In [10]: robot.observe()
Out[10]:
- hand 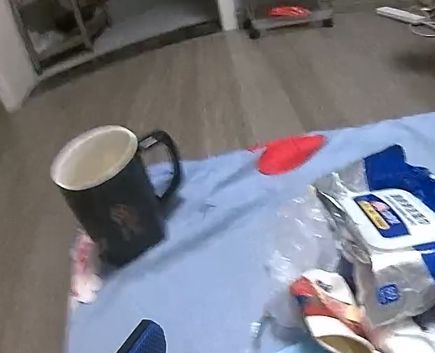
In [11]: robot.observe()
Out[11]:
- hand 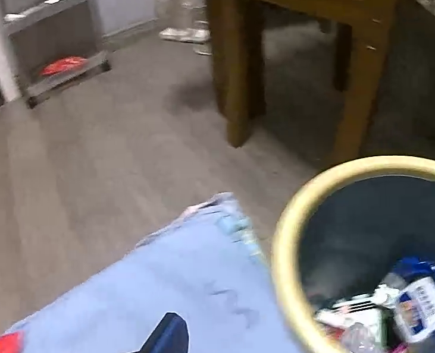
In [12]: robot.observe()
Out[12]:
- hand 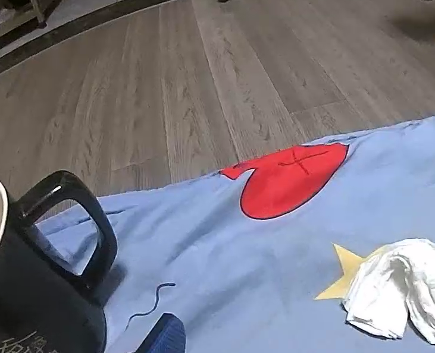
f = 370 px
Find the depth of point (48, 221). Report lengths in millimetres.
273

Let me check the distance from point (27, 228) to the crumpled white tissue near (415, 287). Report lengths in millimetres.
199

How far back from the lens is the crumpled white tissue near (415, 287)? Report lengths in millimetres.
166

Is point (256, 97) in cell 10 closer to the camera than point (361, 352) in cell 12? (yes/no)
no

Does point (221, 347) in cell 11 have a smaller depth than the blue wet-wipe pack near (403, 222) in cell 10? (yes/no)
no

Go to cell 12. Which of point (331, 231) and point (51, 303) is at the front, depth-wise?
point (51, 303)

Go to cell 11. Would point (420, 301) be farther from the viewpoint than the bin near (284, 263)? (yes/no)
yes

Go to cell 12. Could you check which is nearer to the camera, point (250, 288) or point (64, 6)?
point (250, 288)

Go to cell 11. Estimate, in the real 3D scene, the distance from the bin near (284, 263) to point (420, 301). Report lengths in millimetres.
227

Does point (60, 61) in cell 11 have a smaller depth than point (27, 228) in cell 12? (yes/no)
no

